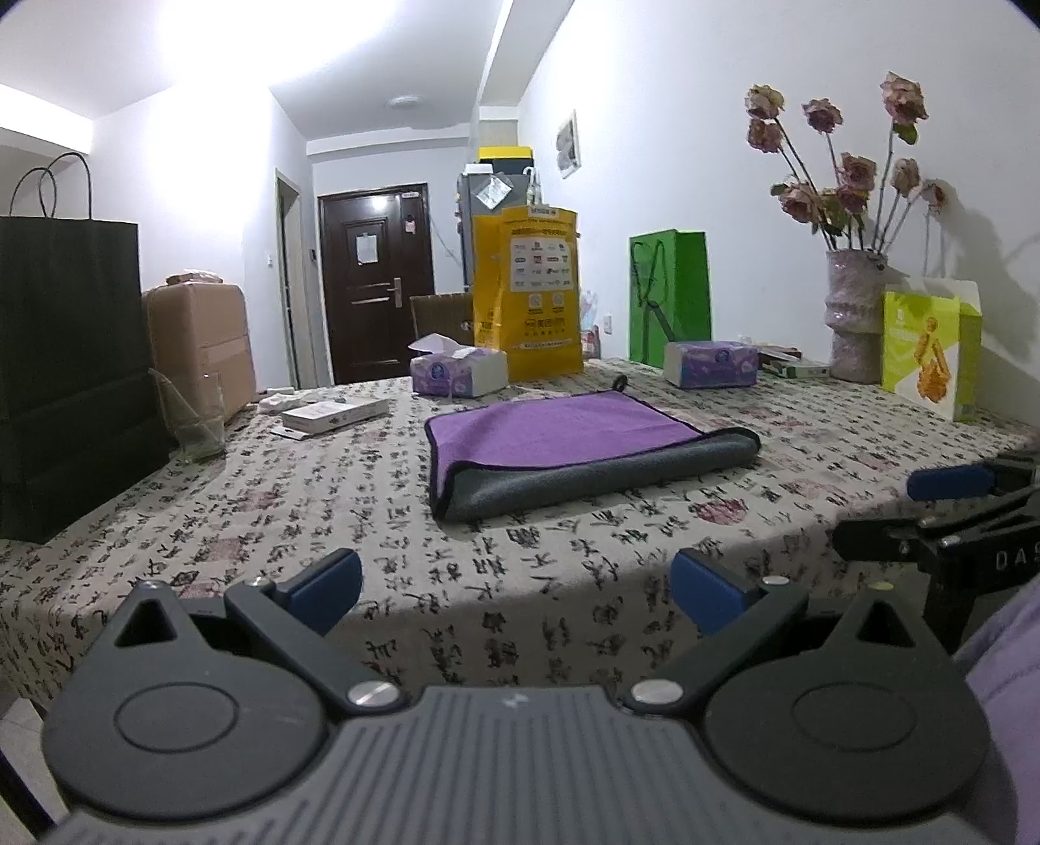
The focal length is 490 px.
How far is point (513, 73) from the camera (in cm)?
284.3
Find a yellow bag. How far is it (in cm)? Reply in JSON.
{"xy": [527, 293], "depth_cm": 79.7}
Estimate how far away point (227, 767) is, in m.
0.04
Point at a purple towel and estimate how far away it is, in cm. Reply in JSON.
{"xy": [559, 429], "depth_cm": 53.5}
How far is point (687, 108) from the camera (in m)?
1.25
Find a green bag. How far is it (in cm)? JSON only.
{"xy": [670, 296], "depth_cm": 85.2}
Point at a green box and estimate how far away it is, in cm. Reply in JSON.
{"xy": [930, 351], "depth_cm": 51.4}
